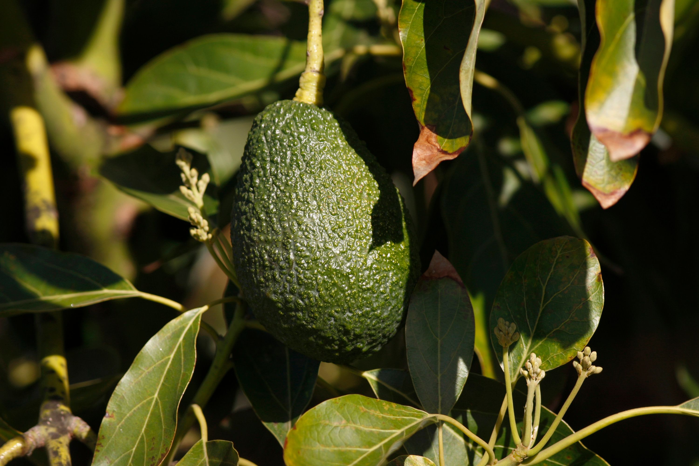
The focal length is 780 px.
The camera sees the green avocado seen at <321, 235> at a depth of 28.8 cm.
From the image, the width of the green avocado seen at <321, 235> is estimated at 6.7 cm.
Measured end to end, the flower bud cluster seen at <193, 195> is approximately 3.9 cm.
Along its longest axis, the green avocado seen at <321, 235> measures 10.0 cm.
